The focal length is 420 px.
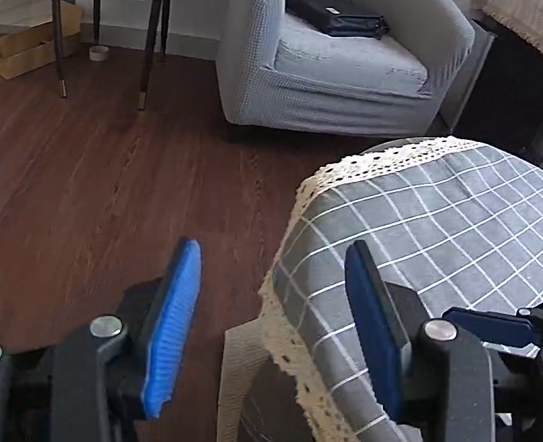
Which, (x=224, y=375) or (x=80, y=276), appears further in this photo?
(x=80, y=276)

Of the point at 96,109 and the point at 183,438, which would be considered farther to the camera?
the point at 96,109

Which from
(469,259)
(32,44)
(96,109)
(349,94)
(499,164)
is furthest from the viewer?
(32,44)

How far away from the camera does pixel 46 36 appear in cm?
143.7

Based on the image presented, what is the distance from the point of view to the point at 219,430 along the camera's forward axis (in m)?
0.665

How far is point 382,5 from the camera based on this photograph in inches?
50.37

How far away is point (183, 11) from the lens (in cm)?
150.2

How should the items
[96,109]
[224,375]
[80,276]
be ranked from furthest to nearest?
[96,109] > [80,276] > [224,375]

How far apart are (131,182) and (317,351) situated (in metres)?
0.920

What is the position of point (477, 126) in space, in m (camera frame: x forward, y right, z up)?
(1.621, 0.906, 0.380)

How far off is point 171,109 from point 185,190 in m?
0.399

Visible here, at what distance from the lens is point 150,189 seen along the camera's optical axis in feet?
3.490

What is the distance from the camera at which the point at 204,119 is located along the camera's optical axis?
52.62 inches

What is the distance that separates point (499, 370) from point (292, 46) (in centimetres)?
107.0

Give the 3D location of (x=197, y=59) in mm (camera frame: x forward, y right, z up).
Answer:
(1641, -315, 673)

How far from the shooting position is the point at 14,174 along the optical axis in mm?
980

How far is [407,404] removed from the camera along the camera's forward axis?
0.068 meters

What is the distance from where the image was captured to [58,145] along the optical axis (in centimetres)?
109.6

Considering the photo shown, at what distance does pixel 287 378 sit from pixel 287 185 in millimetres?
656

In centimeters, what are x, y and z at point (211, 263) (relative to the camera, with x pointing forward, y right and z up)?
(94.4, -13.6, -9.8)

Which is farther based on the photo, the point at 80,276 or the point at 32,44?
the point at 32,44

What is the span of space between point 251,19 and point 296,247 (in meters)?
0.793

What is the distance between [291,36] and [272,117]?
0.785ft
